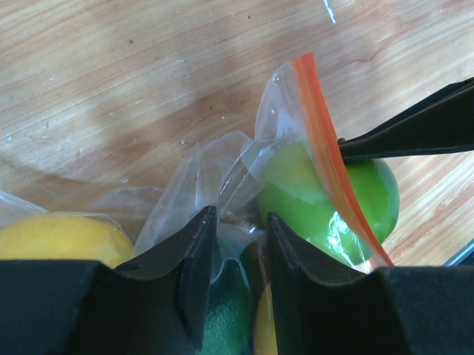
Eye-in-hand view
Q: Left or right: which way does the yellow fruit at (56, 236) travel to reach the apple at (293, 194) in this shot? Format: JSON
A: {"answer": "right"}
Q: On the screen, which way vertically is the orange zip strip at (328, 160) from the yellow fruit at (56, 236)? Up or down? Format: JSON
A: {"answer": "up"}
Q: Moving the orange zip strip at (328, 160) toward the yellow fruit at (56, 236): is that a move to the left or to the right in this view? Format: JSON
A: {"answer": "left"}
